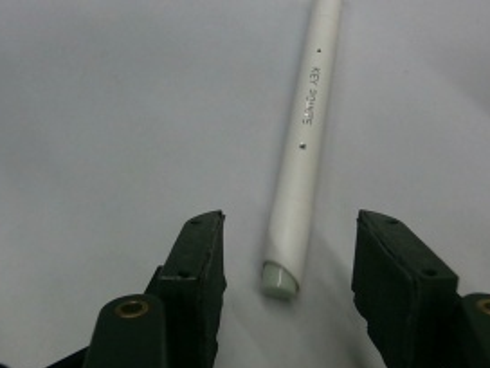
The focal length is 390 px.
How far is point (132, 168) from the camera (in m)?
0.138
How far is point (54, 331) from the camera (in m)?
0.111
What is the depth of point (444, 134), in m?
0.144
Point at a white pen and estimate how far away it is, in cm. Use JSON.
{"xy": [281, 266], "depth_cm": 11.2}
